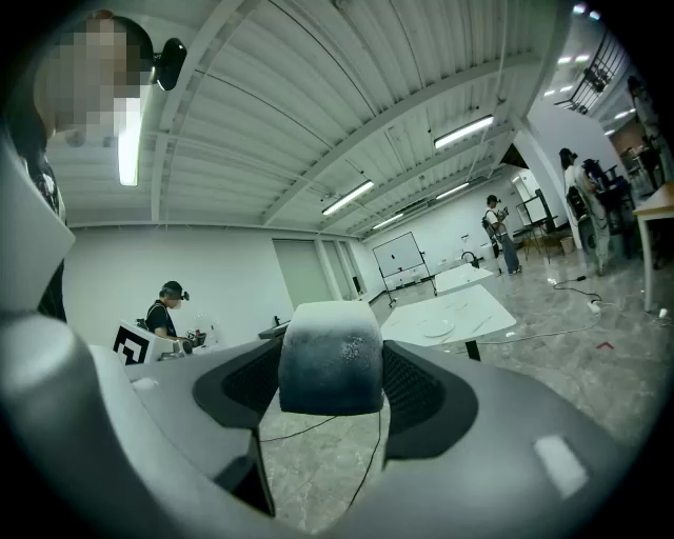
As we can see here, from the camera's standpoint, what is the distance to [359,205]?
3755 mm

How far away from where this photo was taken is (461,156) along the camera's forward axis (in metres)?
2.885

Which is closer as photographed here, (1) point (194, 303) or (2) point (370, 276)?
(1) point (194, 303)

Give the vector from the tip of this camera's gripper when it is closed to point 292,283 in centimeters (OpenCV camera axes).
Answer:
(-96.5, 42.3, 336.6)

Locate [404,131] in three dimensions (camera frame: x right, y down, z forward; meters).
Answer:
(1.075, -2.039, 1.918)

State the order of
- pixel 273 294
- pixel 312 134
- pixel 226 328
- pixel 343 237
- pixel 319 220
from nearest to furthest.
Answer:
pixel 312 134 → pixel 226 328 → pixel 273 294 → pixel 319 220 → pixel 343 237

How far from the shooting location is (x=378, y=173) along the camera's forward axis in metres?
2.946

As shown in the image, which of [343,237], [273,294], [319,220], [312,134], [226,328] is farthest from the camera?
[343,237]

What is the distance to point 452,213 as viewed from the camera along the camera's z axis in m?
4.355

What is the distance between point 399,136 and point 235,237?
10.935ft

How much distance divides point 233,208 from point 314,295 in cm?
261.3

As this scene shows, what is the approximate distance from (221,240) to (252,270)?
765 mm

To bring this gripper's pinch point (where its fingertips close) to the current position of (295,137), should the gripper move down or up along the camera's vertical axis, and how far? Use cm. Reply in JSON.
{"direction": "up", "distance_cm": 157.7}

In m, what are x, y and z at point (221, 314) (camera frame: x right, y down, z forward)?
(-1.732, 0.789, 2.048)

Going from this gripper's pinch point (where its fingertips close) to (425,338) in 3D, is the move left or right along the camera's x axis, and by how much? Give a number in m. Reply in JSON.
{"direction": "right", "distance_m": 0.424}

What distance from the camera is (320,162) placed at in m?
2.090

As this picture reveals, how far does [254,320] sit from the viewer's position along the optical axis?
2.411 m

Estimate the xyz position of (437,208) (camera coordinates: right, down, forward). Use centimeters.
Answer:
(341.6, -179.6, 462.3)

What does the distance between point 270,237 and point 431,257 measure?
195.75 inches

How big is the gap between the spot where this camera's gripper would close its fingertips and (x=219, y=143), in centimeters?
216.5

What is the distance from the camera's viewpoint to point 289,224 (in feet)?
11.823

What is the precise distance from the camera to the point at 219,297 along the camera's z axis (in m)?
2.111

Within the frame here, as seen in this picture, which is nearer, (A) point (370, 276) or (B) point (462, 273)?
(B) point (462, 273)

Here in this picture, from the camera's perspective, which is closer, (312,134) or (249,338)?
(312,134)

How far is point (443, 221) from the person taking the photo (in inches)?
179.37

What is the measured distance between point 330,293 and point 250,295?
2.299m

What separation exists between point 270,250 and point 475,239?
19.369ft
